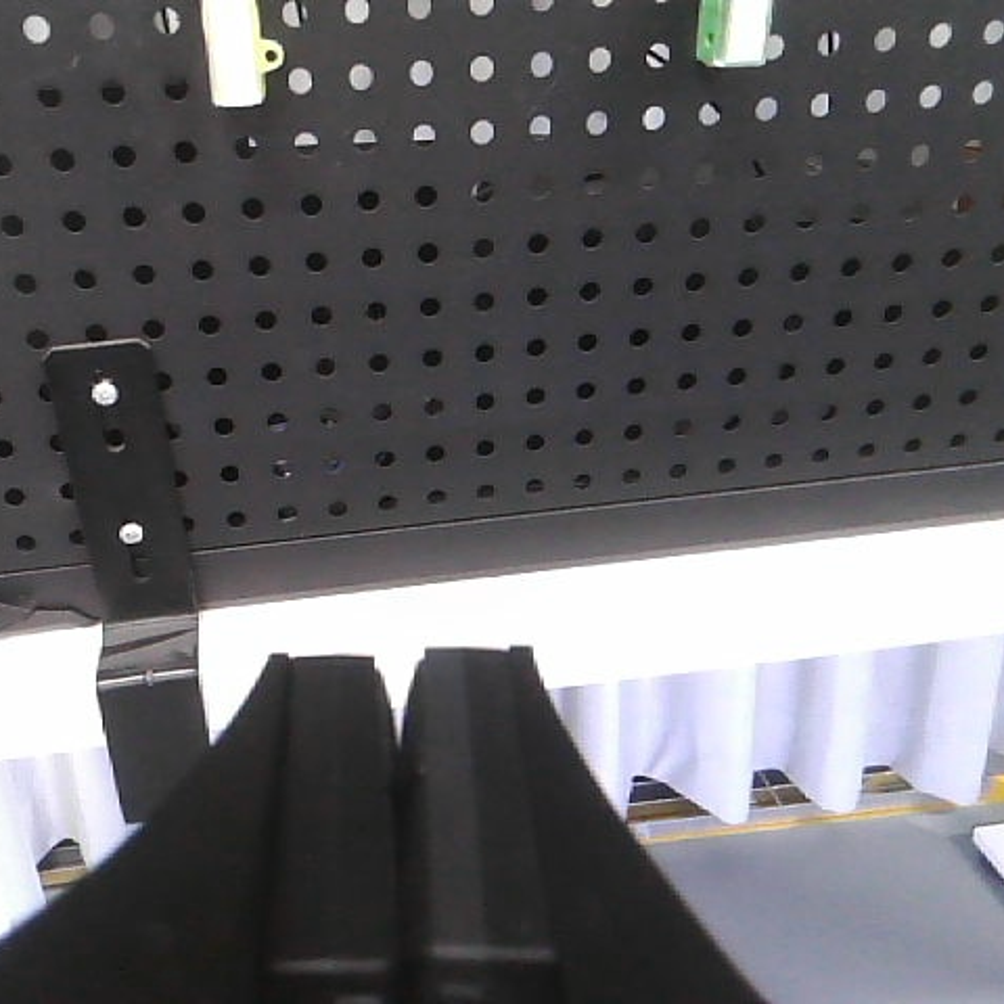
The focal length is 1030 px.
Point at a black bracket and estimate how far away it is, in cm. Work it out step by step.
Location: (124, 513)
Endpoints: (96, 585), (193, 569)
Span in the image = √((193 - 96)² + (585 - 569)²) = 98 px
Physical span ≈ 3.0 cm
Depth = focal length × physical span / span in the image = 1030 × 3.0 / 98 = 31.5 cm
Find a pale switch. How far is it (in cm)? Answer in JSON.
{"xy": [237, 51], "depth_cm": 25.2}
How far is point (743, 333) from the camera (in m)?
0.318
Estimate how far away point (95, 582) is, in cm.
32.1
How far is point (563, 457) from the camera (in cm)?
32.7
